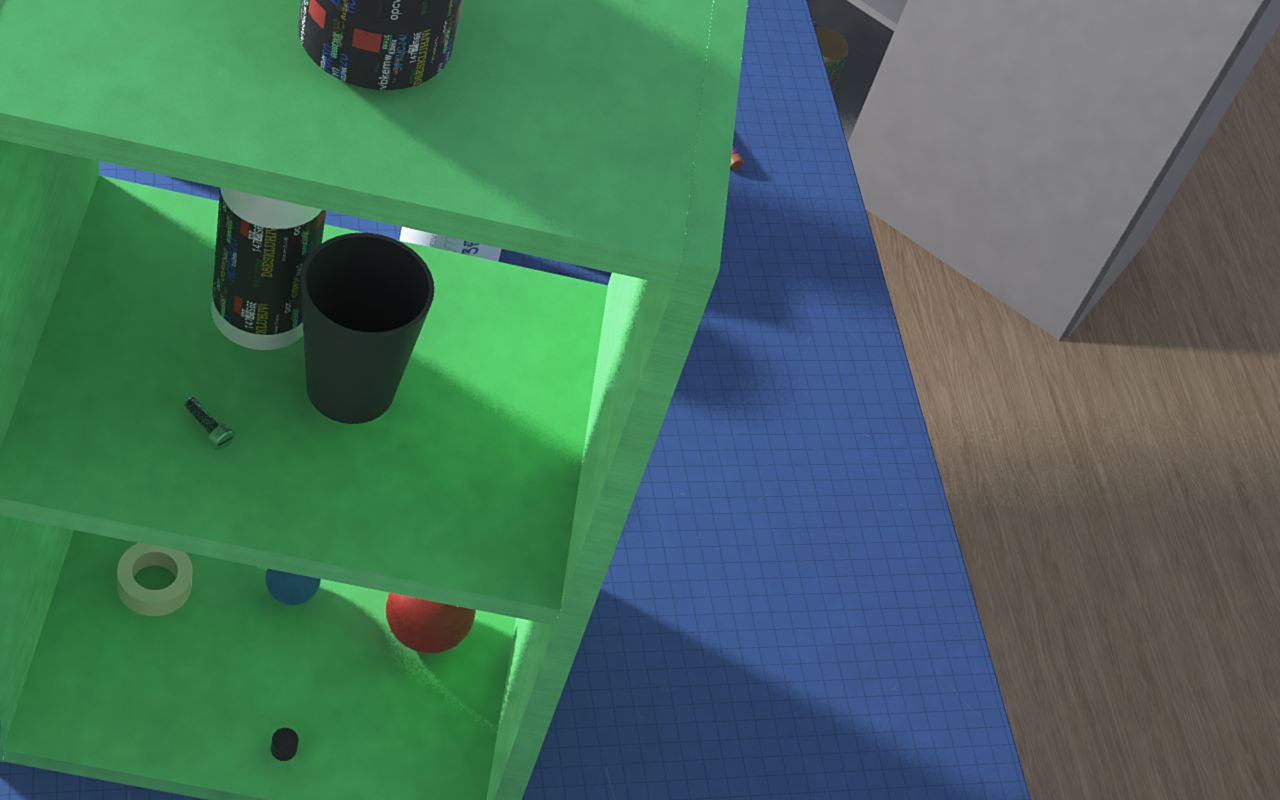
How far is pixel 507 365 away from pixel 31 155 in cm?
32.5

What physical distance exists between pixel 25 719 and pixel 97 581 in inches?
4.65

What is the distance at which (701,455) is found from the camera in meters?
1.701

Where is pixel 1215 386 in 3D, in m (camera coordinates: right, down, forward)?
(0.862, -0.020, 3.133)

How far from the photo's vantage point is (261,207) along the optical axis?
3.802 ft

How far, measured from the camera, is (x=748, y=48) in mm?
1997

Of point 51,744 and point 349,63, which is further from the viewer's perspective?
point 51,744

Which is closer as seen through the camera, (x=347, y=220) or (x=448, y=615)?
(x=448, y=615)

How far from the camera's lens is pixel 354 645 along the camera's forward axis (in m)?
1.513

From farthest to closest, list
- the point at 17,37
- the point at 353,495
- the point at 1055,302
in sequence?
the point at 1055,302, the point at 353,495, the point at 17,37

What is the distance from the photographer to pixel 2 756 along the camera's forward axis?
4.653ft

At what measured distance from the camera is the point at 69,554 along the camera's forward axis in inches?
59.39

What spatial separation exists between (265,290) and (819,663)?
1.942ft

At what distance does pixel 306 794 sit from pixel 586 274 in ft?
1.798

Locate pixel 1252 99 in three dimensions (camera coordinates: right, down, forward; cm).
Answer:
(103.7, -50.9, 354.1)

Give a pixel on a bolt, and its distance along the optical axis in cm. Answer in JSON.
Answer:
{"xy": [215, 430], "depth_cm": 120.3}

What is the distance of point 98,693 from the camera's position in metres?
1.450

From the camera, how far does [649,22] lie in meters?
1.039

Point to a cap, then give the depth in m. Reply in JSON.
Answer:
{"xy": [284, 744], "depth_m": 1.440}
